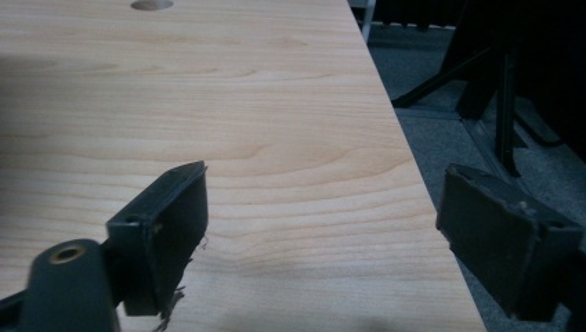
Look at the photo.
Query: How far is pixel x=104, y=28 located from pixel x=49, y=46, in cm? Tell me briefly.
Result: distance from pixel x=104, y=28 to pixel x=49, y=46 is roughly 5.6 cm
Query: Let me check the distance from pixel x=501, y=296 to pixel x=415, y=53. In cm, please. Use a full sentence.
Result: Pixel x=415, y=53 lies at a distance from pixel x=501, y=296 of about 195.4 cm.
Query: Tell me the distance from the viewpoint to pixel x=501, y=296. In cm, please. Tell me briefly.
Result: The camera depth at pixel x=501, y=296 is 7.2 cm.
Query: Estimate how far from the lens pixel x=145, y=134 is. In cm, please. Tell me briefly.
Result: The photo places pixel x=145, y=134 at a depth of 19.0 cm.
